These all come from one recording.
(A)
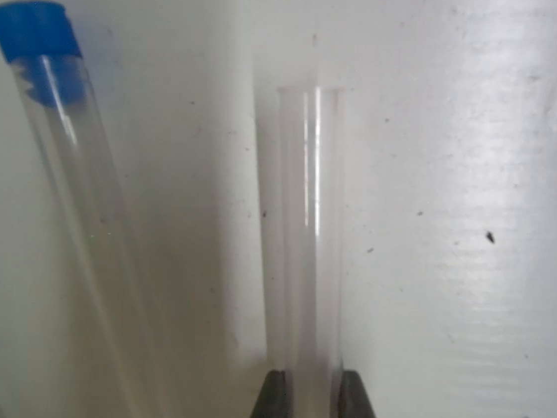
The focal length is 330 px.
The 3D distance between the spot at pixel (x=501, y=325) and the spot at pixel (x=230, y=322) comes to 7.9 centimetres.
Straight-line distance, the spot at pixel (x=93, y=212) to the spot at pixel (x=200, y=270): 3.5 centimetres.
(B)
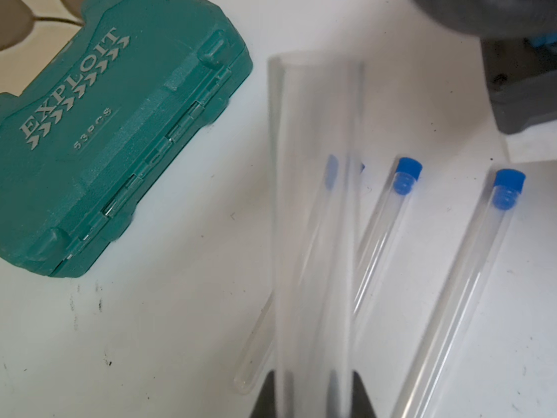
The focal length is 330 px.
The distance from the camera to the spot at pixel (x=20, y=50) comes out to 40.4 centimetres.
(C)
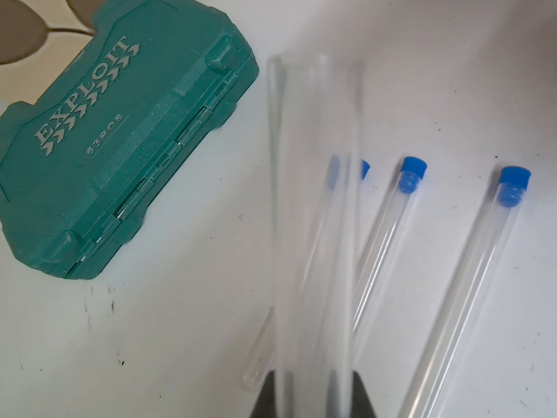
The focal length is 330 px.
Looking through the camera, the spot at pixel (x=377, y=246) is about 21.5 centimetres away.
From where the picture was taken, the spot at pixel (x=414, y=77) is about 24.4 centimetres away.
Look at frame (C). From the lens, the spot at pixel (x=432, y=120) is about 22.7 centimetres away.
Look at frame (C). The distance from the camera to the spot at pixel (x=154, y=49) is 29.1 centimetres.
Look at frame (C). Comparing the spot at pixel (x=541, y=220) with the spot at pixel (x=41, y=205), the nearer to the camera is the spot at pixel (x=541, y=220).
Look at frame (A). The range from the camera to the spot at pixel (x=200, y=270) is 10.2 centimetres.
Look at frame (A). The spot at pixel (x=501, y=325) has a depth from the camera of 8.9 centimetres.
